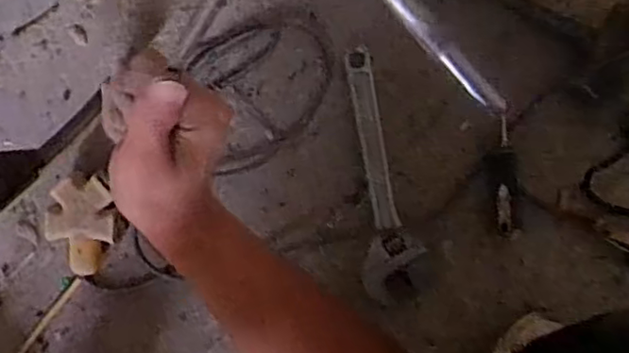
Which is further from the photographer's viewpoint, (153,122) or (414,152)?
(414,152)

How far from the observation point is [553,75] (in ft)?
2.317

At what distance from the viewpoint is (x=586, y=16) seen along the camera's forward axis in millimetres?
681

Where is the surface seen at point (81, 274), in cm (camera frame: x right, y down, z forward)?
(-27.6, 11.6, 76.0)

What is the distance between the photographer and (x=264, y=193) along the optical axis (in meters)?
0.760

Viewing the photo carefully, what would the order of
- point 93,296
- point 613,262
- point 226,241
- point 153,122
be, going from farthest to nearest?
1. point 93,296
2. point 613,262
3. point 226,241
4. point 153,122

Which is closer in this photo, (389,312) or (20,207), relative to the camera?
(389,312)

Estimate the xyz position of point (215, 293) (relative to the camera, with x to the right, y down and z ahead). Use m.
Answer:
(-0.062, 0.074, 0.405)

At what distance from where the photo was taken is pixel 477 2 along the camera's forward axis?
733mm

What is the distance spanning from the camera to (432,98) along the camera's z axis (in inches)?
28.14

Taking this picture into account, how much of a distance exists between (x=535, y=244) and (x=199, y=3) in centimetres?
47.9

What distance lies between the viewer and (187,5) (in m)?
0.773

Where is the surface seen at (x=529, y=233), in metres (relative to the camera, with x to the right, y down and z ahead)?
(0.235, 0.063, 0.702)

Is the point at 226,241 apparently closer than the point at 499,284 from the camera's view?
Yes

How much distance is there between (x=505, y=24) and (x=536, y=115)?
110mm

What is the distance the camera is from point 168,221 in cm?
36.6

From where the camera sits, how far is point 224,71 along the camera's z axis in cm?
75.5

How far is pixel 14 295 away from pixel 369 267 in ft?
1.438

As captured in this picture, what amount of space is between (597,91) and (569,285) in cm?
21.2

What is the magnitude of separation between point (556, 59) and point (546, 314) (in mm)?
281

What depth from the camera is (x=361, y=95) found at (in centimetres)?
74.3

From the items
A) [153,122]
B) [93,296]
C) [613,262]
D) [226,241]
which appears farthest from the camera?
[93,296]

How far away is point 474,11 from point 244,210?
1.159 feet
